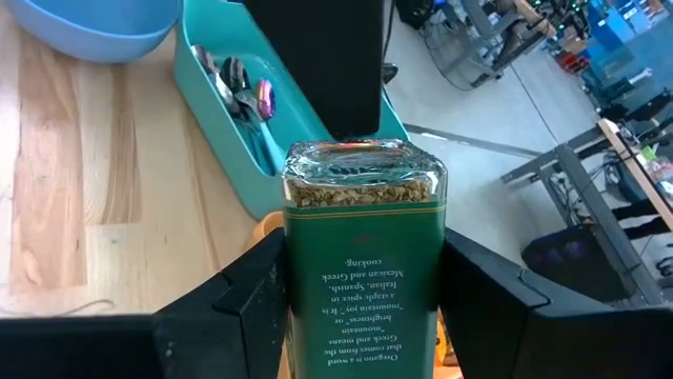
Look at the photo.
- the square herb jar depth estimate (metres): 0.085
